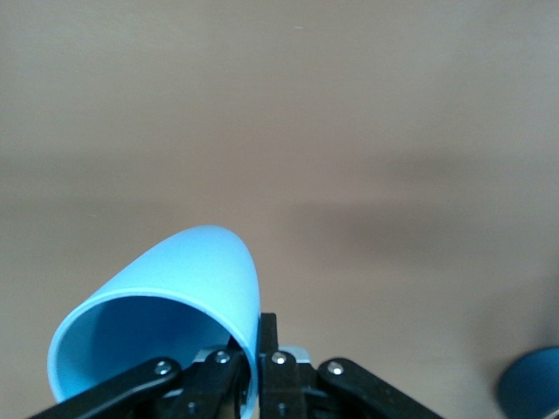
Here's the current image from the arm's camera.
- How far is the spot at [302, 190] from me, looking through this camera? In mm, please. Tell me briefly.
- The depth of the spot at [302, 190] is 406 mm.
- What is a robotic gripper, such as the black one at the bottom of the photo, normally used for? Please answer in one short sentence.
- It is normally used for grasping and moving objects.
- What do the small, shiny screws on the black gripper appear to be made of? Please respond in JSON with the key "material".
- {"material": "metal"}
- distance from camera to the spot at [516, 344]? In mm, please. Use a full sentence.
- The camera is separated from the spot at [516, 344] by 475 mm.
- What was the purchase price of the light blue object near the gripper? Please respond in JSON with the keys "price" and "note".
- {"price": null, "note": "The price cannot be determined from the photo."}
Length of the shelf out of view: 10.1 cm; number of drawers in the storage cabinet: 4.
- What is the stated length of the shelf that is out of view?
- 10.1 cm
- Is the distance from the camera to the cup at [175, 280] greater than the distance to the spot at [203, 101]?
- nope
- Tell me if the spot at [56, 317] is nearer to the camera than 400 mm.
- nope
